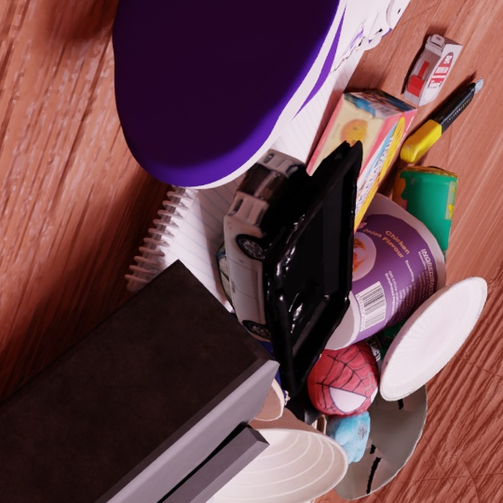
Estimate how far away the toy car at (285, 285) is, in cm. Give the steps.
Opposite edges: (301, 165), (281, 389)
True size across the line of sight ~ 14.0 cm
Apparent size = sqrt((301 - 281)**2 + (389 - 165)**2) = 225 px
Focal length ~ 850 px
Depth = focal length * true size / apparent size = 850 * 14.0 / 225 = 52.9 cm
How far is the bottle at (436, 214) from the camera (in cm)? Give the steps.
Opposite edges: (408, 165), (392, 339)
True size across the line of sight ~ 18.8 cm
Apparent size = sqrt((408 - 392)**2 + (339 - 165)**2) = 175 px
Depth = focal length * true size / apparent size = 850 * 18.8 / 175 = 91.3 cm
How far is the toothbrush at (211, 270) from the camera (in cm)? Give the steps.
Opposite edges: (154, 276), (226, 276)
True size across the line of sight ~ 4.9 cm
Apparent size = 226 - 154 = 72 px
Depth = focal length * true size / apparent size = 850 * 4.9 / 72 = 57.8 cm
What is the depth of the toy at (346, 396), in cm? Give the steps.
Opposite edges: (349, 345), (349, 463)
True size across the line of sight ~ 11.8 cm
Apparent size = 463 - 345 = 118 px
Depth = focal length * true size / apparent size = 850 * 11.8 / 118 = 85.0 cm
